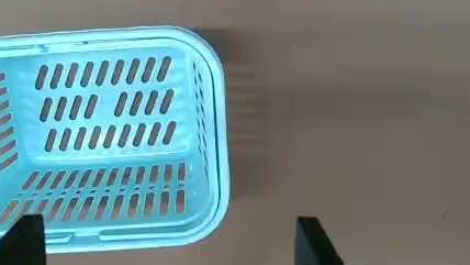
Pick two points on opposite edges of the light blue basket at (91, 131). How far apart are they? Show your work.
Physical size ≈ 23.4 cm
Edge pixels: (61, 33), (74, 250)
Size in pixels = sqrt((74 - 61)^2 + (250 - 33)^2) = 217 px
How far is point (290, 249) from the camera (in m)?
0.663
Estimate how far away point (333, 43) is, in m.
0.597
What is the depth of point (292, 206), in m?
0.648
